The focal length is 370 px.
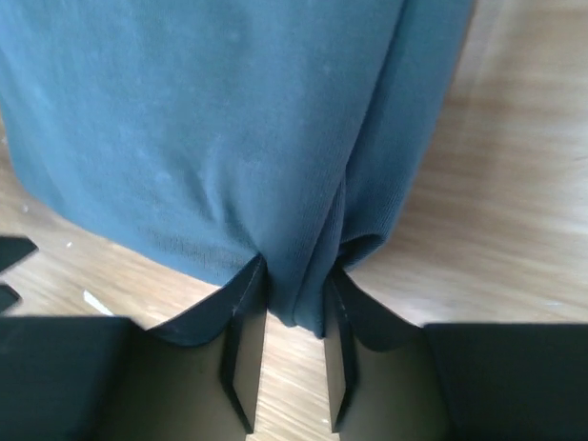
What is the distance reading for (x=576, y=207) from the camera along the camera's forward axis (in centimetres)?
9.9

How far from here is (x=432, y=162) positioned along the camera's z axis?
0.113 metres

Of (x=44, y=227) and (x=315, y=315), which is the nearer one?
(x=315, y=315)

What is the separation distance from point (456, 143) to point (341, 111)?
0.113 feet

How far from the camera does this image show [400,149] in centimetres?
11.0

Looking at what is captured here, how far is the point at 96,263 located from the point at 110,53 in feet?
0.504

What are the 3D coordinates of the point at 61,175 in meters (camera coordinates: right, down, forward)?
(-0.133, -0.026, 0.213)

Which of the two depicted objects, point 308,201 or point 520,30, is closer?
point 520,30

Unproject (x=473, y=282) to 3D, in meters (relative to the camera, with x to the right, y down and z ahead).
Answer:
(0.060, 0.021, 0.124)

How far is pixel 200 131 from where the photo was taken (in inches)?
5.71

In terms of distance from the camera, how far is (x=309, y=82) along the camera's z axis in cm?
11.2

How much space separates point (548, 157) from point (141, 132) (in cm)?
15.0

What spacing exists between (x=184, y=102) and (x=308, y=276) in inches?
3.18

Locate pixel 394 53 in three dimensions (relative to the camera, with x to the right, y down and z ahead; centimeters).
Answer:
(2.7, -4.5, 10.1)

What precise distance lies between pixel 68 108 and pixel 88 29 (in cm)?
4.7

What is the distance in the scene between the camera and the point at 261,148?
0.132 meters

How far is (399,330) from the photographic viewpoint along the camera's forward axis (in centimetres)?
7.7

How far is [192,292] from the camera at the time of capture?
211 millimetres

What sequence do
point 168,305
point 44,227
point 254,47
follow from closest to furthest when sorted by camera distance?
point 254,47
point 168,305
point 44,227

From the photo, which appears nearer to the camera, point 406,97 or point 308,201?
point 406,97

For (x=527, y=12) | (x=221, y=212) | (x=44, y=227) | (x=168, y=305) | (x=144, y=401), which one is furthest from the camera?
(x=44, y=227)

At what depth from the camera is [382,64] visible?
103 millimetres

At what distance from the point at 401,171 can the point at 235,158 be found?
0.201 feet
